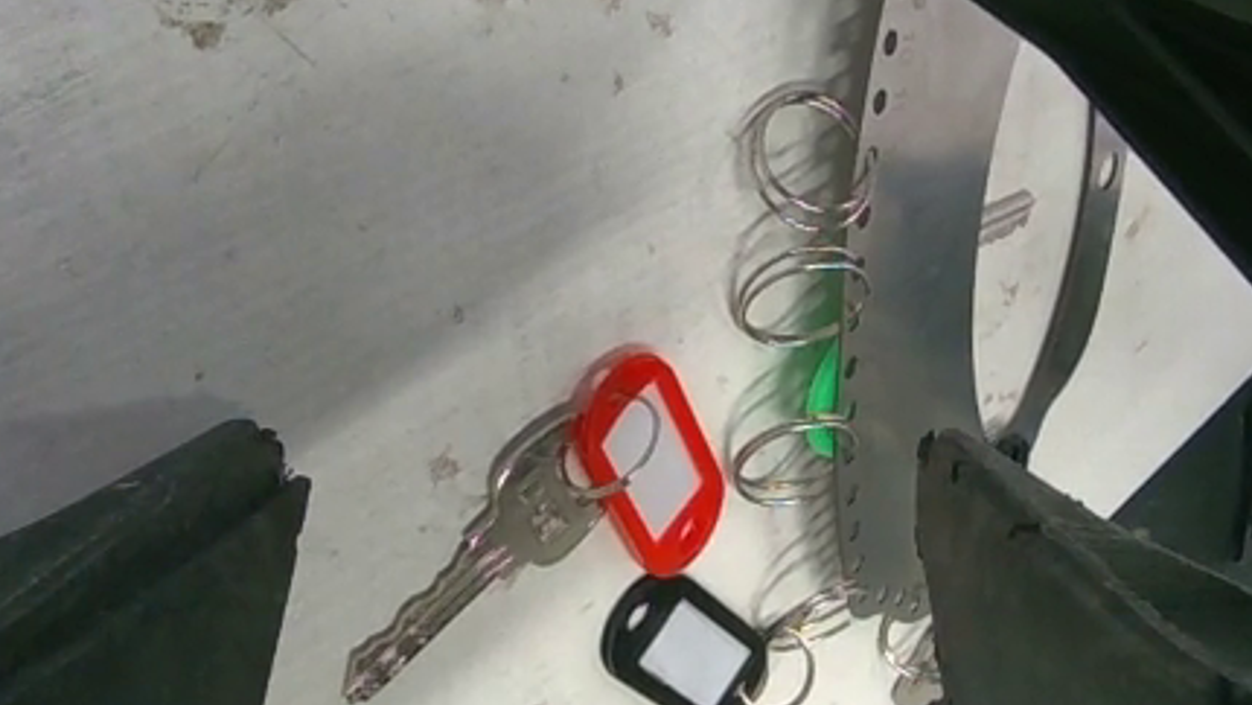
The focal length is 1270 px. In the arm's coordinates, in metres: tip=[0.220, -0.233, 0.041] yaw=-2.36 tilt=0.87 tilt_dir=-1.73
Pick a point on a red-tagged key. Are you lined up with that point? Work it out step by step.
Red-tagged key: pixel (642, 441)
Going straight down, the gripper lands at: (430, 353)
Error right in the image ~ 0.038 m
Error up in the image ~ -0.027 m
Image right, in the arm's axes = (cos(yaw), sin(yaw)) = (cos(-2.36), sin(-2.36)) = (-0.710, -0.704)
Image up, in the arm's axes = (-sin(yaw), cos(yaw)) = (0.704, -0.710)
Move = error right * image right + error up * image up = 0.038 * (-0.710, -0.704) + (-0.027) * (0.704, -0.710) = (-0.046, -0.008) m
New position = tip + move = (0.220, -0.233) + (-0.046, -0.008) = (0.174, -0.241) m
Distance to move = sqrt((-0.046)**2 + (-0.008)**2) = 0.047 m
Lined up (within 0.02 m)? 0.047 >= 0.02, so no
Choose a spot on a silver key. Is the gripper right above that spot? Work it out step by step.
Silver key: pixel (531, 522)
Going straight down, the gripper lands at: (430, 353)
Error right in the image ~ 0.015 m
Error up in the image ~ -0.035 m
Image right, in the arm's axes = (cos(yaw), sin(yaw)) = (cos(-2.36), sin(-2.36)) = (-0.710, -0.704)
Image up, in the arm's axes = (-sin(yaw), cos(yaw)) = (0.704, -0.710)
Move = error right * image right + error up * image up = 0.015 * (-0.710, -0.704) + (-0.035) * (0.704, -0.710) = (-0.035, 0.014) m
New position = tip + move = (0.220, -0.233) + (-0.035, 0.014) = (0.185, -0.219) m
Distance to move = sqrt((-0.035)**2 + 0.014**2) = 0.038 m
Lined up (within 0.02 m)? 0.038 >= 0.02, so no
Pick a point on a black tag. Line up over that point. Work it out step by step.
Black tag: pixel (685, 654)
Going straight down, the gripper lands at: (430, 353)
Error right in the image ~ 0.049 m
Error up in the image ~ -0.078 m
Image right, in the arm's axes = (cos(yaw), sin(yaw)) = (cos(-2.36), sin(-2.36)) = (-0.710, -0.704)
Image up, in the arm's axes = (-sin(yaw), cos(yaw)) = (0.704, -0.710)
Move = error right * image right + error up * image up = 0.049 * (-0.710, -0.704) + (-0.078) * (0.704, -0.710) = (-0.090, 0.021) m
New position = tip + move = (0.220, -0.233) + (-0.090, 0.021) = (0.130, -0.212) m
Distance to move = sqrt((-0.090)**2 + 0.021**2) = 0.092 m
Lined up before moving (within 0.02 m)? 0.092 >= 0.02, so no
